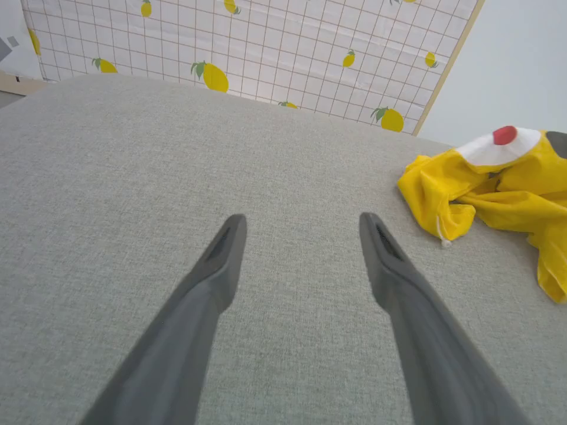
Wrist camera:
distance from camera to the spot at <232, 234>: 9.5 cm
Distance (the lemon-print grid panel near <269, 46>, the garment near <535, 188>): 76.8 cm
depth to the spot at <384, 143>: 38.3 cm
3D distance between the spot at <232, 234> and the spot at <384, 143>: 34.2 cm
